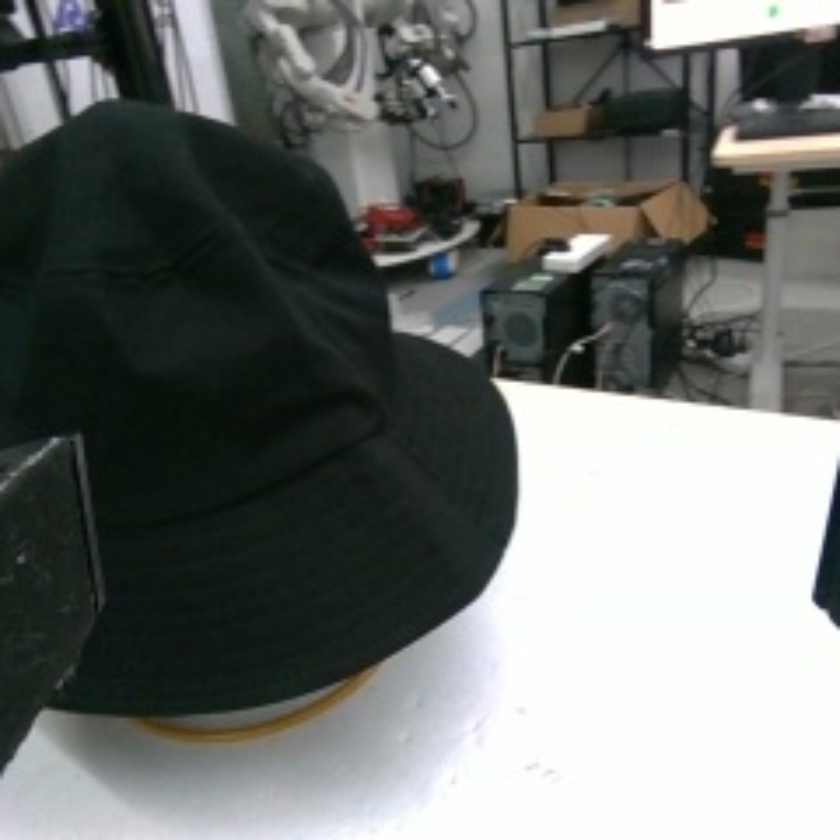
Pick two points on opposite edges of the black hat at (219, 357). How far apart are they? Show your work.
Real span ≈ 20.6 cm
Endpoints: (141, 105), (321, 684)
Span in pixels = sqrt((321 - 141)^2 + (684 - 105)^2) = 606 px
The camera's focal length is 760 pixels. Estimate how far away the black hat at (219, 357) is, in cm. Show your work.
Distance from the camera = focal length * real span / span in pixels = 760 * 20.6 / 606 = 25.8 cm
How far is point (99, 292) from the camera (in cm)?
23.8
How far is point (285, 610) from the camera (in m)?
0.251
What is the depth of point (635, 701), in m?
0.316
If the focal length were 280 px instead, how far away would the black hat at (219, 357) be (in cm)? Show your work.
Distance from the camera = focal length * real span / span in pixels = 280 * 20.6 / 606 = 9.5 cm
